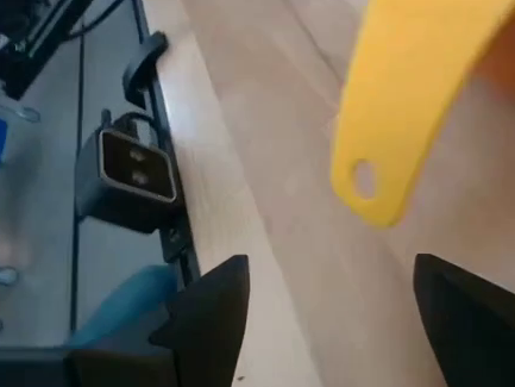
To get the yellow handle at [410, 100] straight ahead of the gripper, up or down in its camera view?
Up.
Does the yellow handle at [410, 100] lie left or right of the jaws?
Right.
